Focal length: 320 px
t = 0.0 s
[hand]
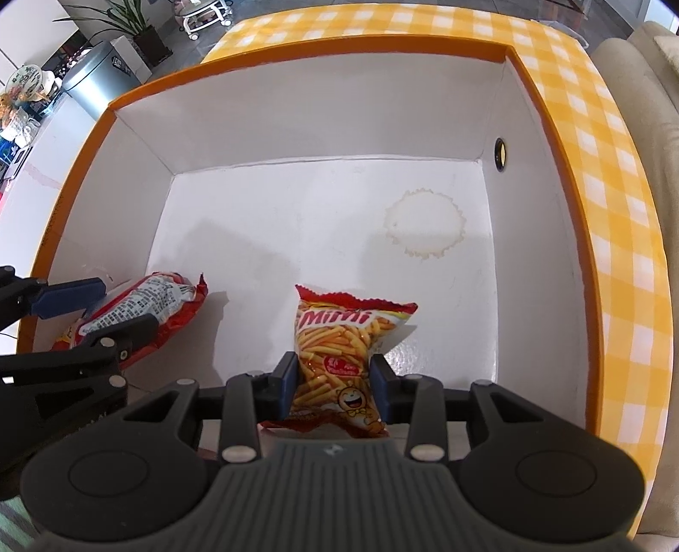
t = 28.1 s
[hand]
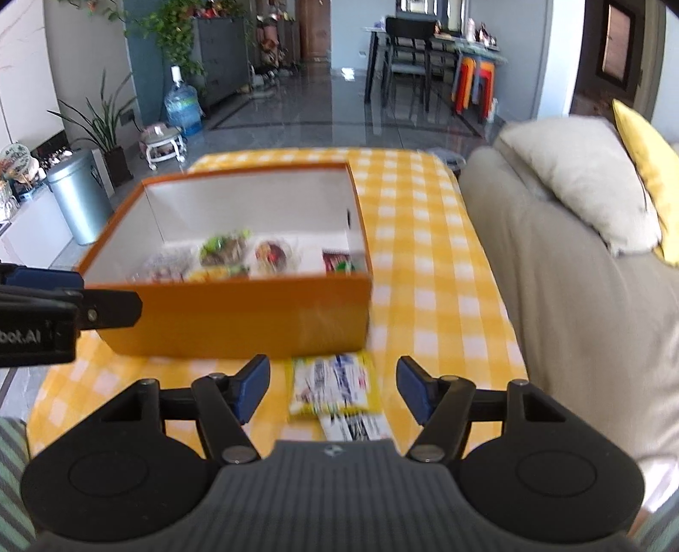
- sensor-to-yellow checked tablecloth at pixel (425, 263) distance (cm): 42
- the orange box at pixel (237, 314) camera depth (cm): 26
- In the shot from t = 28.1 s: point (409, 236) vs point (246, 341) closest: point (246, 341)
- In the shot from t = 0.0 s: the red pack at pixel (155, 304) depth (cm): 17
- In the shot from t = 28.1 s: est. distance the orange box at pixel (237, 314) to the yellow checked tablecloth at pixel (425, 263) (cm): 26
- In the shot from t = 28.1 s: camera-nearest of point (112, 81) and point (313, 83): point (112, 81)
